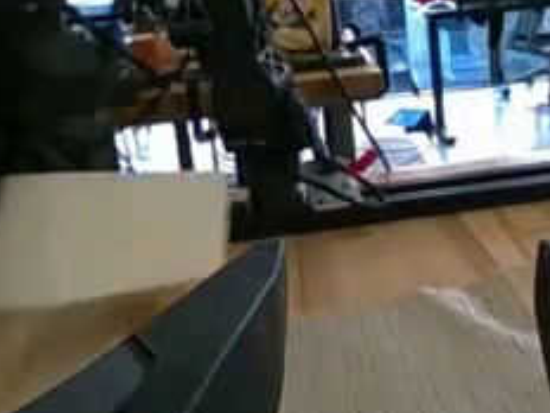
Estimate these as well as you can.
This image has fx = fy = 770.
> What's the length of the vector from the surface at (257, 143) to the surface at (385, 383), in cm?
roughly 30.8 cm
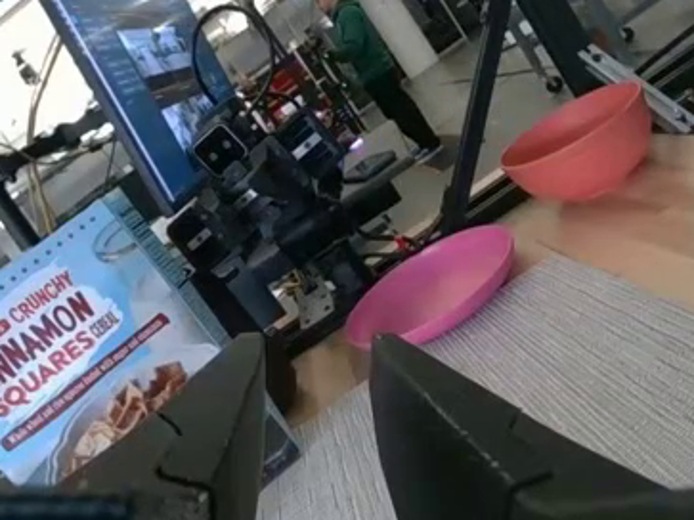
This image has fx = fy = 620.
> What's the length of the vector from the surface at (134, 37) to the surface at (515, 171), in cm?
roughly 76.2 cm
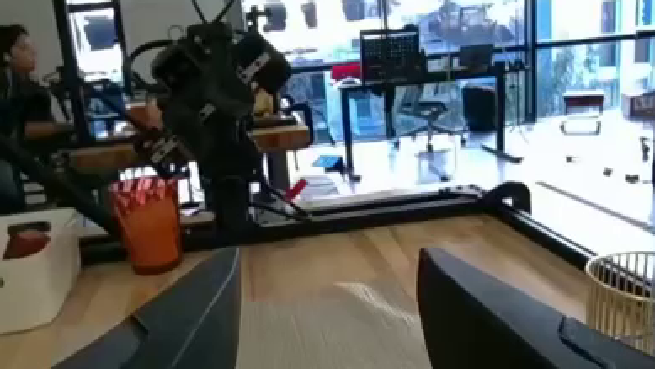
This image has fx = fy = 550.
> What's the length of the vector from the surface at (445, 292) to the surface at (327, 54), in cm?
roughly 383.0 cm
